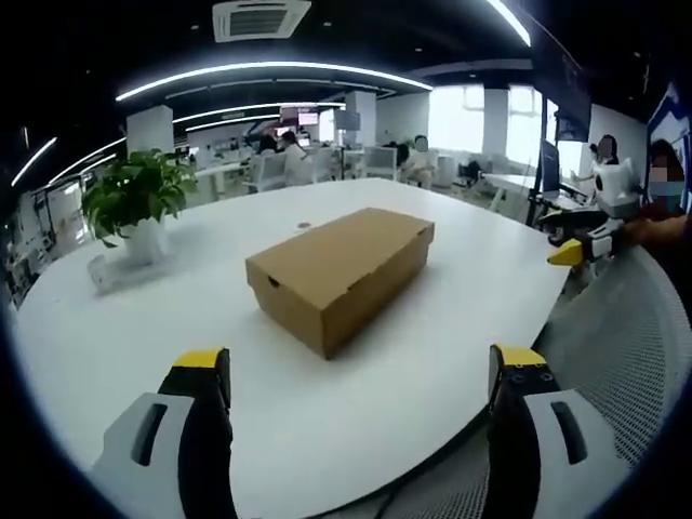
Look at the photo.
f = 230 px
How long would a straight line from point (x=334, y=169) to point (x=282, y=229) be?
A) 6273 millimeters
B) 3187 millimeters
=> B
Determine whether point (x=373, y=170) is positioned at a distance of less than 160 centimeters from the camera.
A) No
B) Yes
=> A
